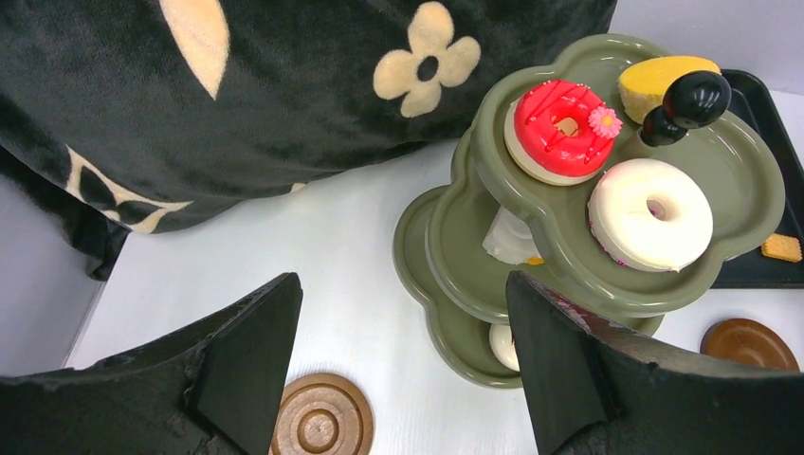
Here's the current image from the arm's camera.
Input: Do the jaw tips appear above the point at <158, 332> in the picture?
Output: Yes.
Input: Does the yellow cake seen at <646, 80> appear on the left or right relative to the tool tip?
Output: Hmm, right.
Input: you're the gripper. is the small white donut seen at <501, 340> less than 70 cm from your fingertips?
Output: Yes
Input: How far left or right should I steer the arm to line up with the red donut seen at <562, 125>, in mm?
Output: 100 mm to the right.
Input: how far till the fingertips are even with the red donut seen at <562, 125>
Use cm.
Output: 13.3 cm more.
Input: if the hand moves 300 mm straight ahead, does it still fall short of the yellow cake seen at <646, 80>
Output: No
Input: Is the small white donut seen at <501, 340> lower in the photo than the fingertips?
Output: Yes.
